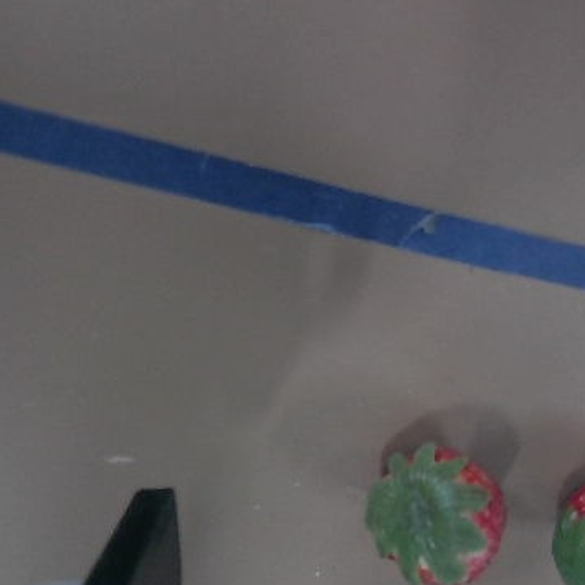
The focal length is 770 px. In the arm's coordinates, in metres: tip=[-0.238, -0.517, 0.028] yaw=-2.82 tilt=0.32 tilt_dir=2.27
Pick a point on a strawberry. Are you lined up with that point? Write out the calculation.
Strawberry: at (437, 508)
Going straight down, the gripper lands at: (377, 430)
Gap right in the picture ≈ 0.010 m
Gap up in the picture ≈ -0.004 m
Picture right, in the arm's axes = (cos(yaw), sin(yaw)) = (cos(-2.82), sin(-2.82)) = (-0.949, -0.316)
Picture up, in the arm's axes = (-sin(yaw), cos(yaw)) = (0.316, -0.949)
Move = gap right × picture right + gap up × picture up = 0.010 × (-0.949, -0.316) + (-0.004) × (0.316, -0.949) = (-0.011, 0.001) m
Target = tip + move = (-0.238, -0.517) + (-0.011, 0.001) = (-0.249, -0.516) m
Distance to move = √((-0.011)² + 0.001²) = 0.011 m
Lined up (within 0.02 m)? 0.011 < 0.02, so yes
